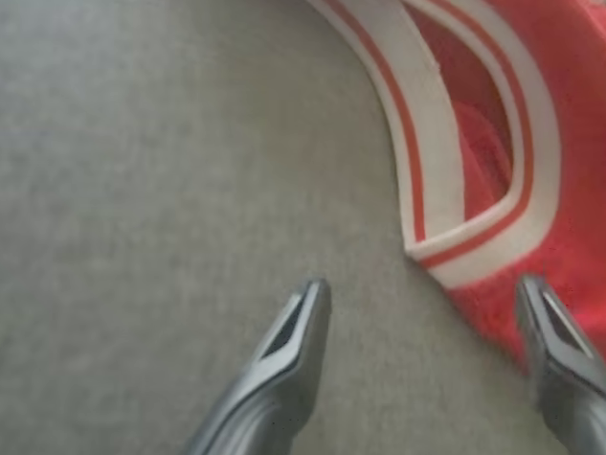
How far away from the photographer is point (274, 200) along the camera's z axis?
0.13 m

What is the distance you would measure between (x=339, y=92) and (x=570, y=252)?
9.6 cm

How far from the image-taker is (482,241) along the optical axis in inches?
5.37

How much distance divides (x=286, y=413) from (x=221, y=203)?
6.1 centimetres

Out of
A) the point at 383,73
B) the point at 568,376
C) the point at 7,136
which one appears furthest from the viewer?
the point at 383,73

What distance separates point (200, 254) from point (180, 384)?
30mm

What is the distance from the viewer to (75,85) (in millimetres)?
127

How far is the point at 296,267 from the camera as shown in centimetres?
12.5

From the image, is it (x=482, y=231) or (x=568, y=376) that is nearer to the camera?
(x=568, y=376)

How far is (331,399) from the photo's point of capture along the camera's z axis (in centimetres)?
11.2

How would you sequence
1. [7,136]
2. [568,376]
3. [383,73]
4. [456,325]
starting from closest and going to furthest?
[568,376] < [7,136] < [456,325] < [383,73]

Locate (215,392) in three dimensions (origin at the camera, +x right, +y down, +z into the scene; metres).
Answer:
(-0.018, 0.034, 0.103)

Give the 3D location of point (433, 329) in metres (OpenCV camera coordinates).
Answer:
(0.038, 0.030, 0.133)

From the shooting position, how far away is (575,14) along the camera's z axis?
141 millimetres

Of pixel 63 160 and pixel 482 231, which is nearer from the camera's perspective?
pixel 63 160

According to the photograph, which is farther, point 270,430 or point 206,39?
point 206,39

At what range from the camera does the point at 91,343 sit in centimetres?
9.9

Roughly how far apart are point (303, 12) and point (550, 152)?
10.5cm

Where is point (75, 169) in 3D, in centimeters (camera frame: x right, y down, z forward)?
(-4.8, -1.2, 11.6)

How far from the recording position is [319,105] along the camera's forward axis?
0.525 feet

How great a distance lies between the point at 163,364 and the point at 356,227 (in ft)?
0.21

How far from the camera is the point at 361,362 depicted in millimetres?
119

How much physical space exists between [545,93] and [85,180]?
0.14 metres
